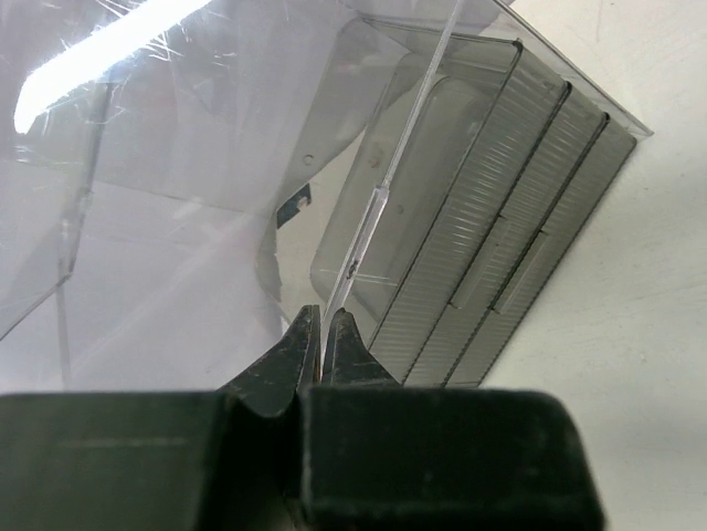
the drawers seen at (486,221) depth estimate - 10.5 inches.
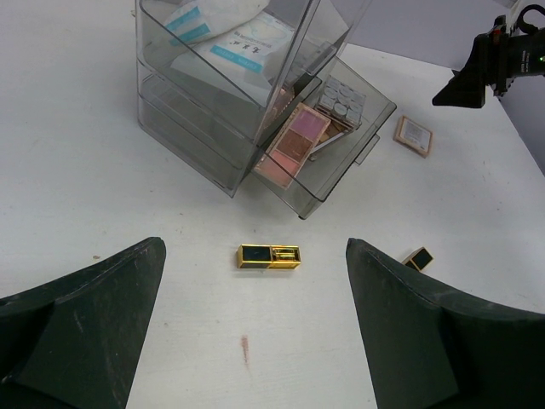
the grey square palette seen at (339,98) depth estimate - 18.3 inches.
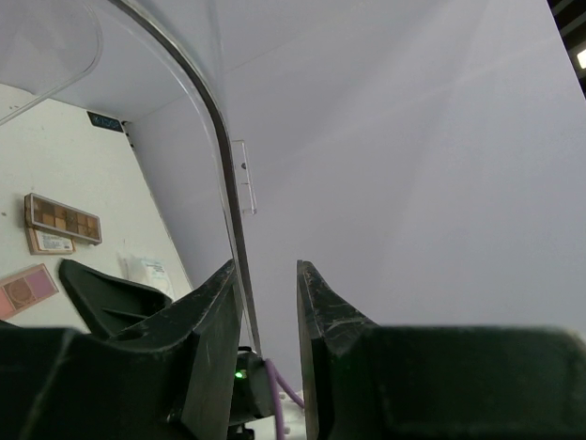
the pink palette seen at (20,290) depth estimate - 18.1 inches.
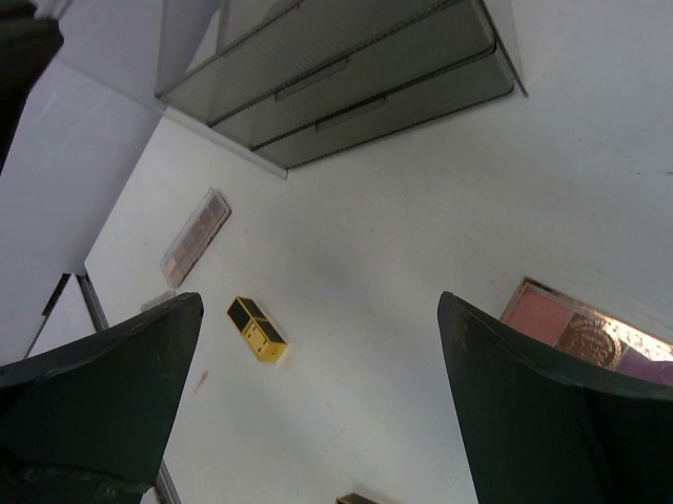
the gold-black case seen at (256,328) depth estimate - 15.5 inches.
